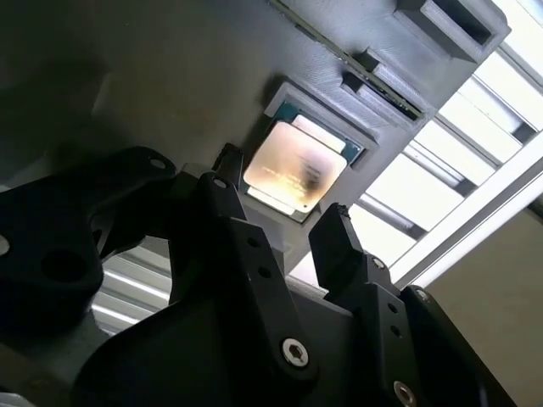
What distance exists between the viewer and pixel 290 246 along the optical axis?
211 millimetres

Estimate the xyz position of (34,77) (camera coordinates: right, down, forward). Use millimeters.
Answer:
(-111, -59, 156)

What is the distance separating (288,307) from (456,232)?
188mm

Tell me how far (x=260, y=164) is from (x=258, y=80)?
0.040 meters

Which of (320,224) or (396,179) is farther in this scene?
(396,179)

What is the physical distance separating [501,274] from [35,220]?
1.320 feet

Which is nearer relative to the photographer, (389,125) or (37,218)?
(37,218)

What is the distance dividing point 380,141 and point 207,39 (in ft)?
0.320

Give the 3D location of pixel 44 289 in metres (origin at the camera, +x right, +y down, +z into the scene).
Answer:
(-0.038, 0.015, 0.056)

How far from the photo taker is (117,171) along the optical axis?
9.7 cm

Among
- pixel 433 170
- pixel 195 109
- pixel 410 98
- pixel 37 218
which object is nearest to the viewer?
pixel 37 218

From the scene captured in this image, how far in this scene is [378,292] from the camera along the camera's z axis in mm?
96

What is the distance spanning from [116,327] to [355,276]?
0.221 metres

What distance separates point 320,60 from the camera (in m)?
0.153

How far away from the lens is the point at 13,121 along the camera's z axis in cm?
16.6

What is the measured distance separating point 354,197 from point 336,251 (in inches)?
2.61

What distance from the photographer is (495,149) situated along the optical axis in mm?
187

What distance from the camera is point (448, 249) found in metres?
0.225

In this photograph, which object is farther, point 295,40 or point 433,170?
point 433,170

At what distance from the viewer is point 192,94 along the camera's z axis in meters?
0.161

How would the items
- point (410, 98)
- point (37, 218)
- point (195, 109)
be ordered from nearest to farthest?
1. point (37, 218)
2. point (410, 98)
3. point (195, 109)

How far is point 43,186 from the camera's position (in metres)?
0.076

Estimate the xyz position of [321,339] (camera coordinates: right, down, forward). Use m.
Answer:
(0.012, 0.031, 0.077)
